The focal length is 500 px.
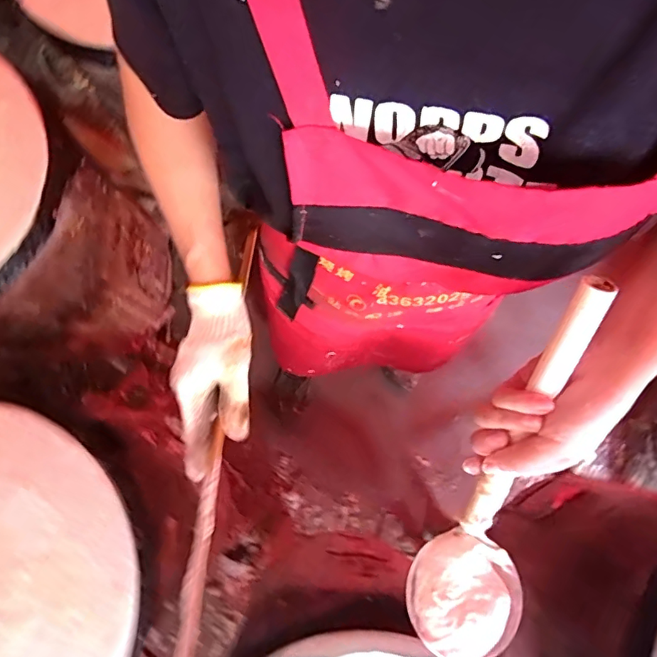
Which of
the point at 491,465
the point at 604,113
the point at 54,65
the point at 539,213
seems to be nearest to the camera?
the point at 604,113

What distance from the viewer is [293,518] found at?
133.6 centimetres

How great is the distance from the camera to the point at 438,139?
0.269 m

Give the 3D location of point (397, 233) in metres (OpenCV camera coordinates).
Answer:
(0.047, -0.065, 0.337)

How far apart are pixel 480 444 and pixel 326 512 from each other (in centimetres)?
106.6

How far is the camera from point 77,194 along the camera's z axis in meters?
0.683

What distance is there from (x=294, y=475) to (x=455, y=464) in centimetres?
44.2

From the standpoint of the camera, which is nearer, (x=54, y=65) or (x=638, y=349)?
(x=638, y=349)

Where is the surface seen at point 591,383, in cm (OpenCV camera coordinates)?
(16.3, 3.3, 31.3)

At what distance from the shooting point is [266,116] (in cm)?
28.8

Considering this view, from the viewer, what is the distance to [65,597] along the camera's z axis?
493 millimetres

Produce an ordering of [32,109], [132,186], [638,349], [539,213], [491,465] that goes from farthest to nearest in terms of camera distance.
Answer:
[132,186], [32,109], [491,465], [638,349], [539,213]

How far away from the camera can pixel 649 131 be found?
0.223 meters

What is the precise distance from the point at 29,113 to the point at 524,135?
628 millimetres

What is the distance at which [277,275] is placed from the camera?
1.973ft

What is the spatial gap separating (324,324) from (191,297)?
0.685ft

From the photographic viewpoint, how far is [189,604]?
0.401 m

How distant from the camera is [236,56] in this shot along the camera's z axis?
0.261 m

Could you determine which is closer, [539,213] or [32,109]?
[539,213]

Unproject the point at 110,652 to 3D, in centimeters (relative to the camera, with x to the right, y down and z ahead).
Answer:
(-20.8, 30.8, 48.6)

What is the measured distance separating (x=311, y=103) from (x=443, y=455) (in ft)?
4.205

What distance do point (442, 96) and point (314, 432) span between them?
4.066ft

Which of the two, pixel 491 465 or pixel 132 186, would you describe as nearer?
pixel 491 465
